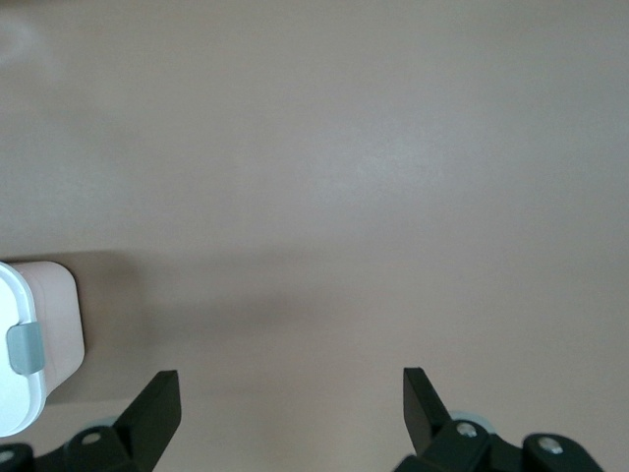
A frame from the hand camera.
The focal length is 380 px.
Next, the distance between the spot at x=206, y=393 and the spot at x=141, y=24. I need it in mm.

608 mm.

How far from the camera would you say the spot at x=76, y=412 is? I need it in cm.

65.0 cm.

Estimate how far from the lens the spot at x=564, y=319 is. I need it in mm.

620 mm.

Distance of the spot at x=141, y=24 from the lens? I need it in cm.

58.7 cm.

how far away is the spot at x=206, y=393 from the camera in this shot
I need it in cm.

64.3 cm.

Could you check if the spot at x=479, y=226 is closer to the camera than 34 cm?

No.

